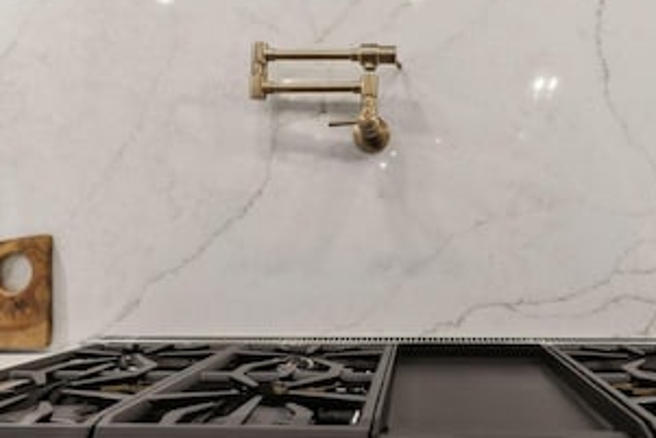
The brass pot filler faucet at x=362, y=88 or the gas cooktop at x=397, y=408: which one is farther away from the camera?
the brass pot filler faucet

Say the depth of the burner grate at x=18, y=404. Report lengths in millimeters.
994 mm

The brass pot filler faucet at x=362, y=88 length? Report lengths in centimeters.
26.8 cm

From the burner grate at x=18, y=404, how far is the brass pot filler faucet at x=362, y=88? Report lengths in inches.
30.2 in

